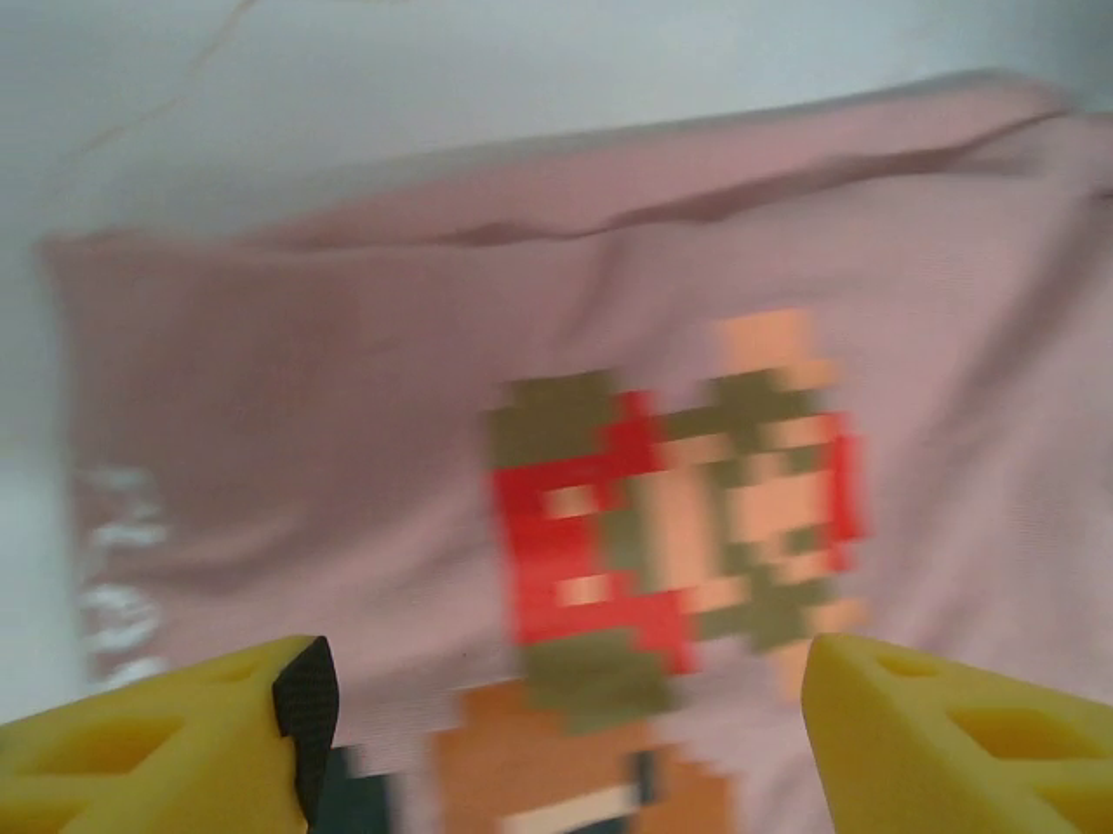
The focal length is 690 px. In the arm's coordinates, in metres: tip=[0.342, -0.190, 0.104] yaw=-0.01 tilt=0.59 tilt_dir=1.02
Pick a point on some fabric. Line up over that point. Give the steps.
Fabric: at (569, 435)
Spot straight below the gripper: (464, 572)
Error right in the image ≈ 0.027 m
Error up in the image ≈ 0.033 m
Image right, in the arm's axes = (cos(yaw), sin(yaw)) = (cos(-0.01), sin(-0.01)) = (1.000, -0.010)
Image up, in the arm's axes = (-sin(yaw), cos(yaw)) = (0.010, 1.000)
Move = error right × image right + error up × image up = 0.027 × (1.000, -0.010) + 0.033 × (0.010, 1.000) = (0.027, 0.033) m
New position = tip + move = (0.342, -0.190) + (0.027, 0.033) = (0.369, -0.157) m
Distance to move = √(0.027² + 0.033²) = 0.043 m
Lined up already (within 0.02 m)? 0.043 ≥ 0.02, so no
